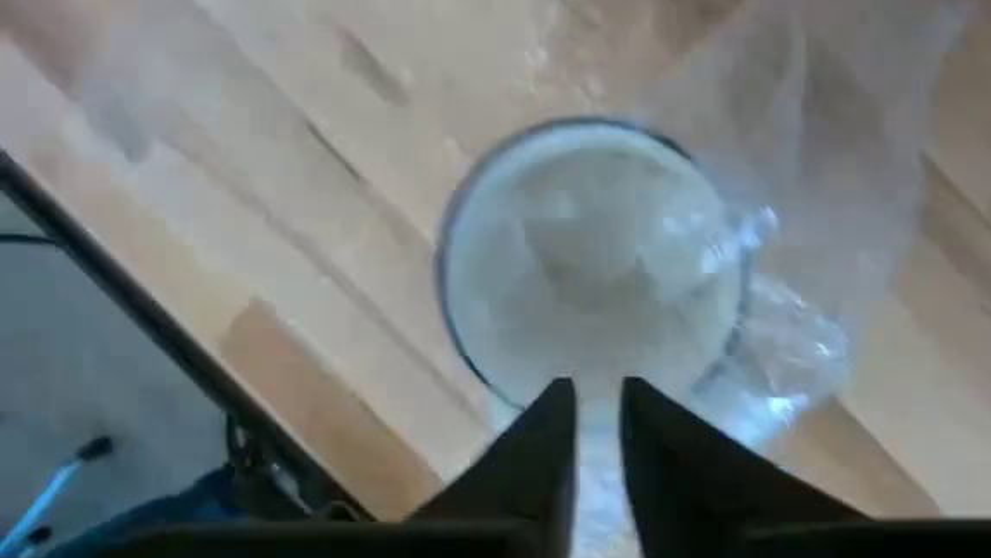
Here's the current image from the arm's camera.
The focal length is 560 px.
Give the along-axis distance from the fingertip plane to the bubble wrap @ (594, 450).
about 13.1 cm
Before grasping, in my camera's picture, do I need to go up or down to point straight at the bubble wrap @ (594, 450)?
down
